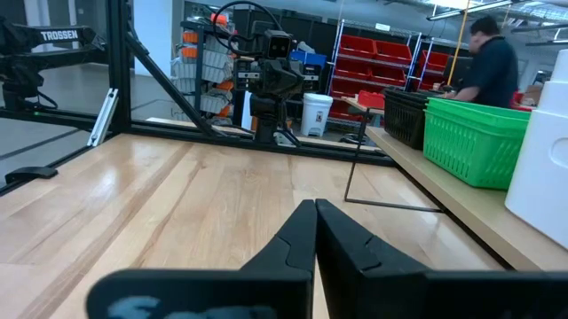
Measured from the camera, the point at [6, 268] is 11 in away.
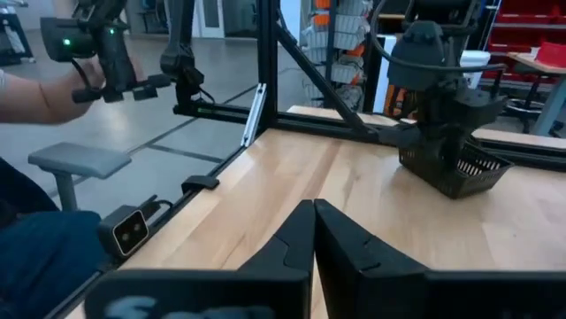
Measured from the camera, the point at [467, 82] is 15 in away.
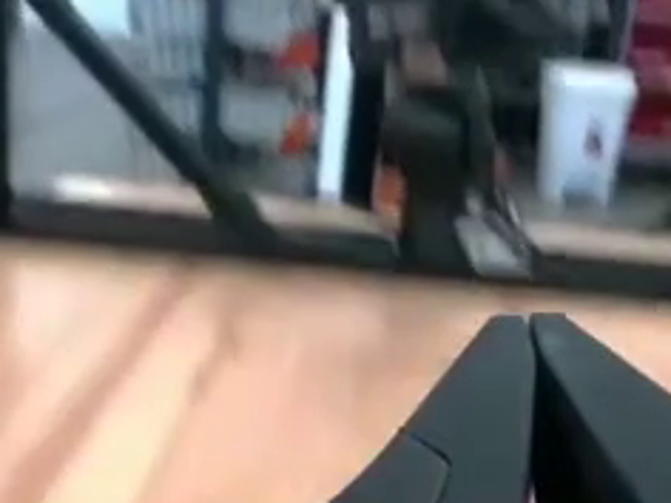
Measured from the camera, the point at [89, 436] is 20 in away.
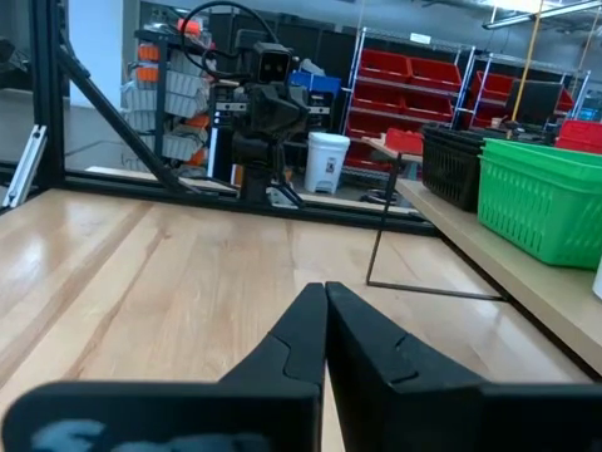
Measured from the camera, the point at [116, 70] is 144 in away.
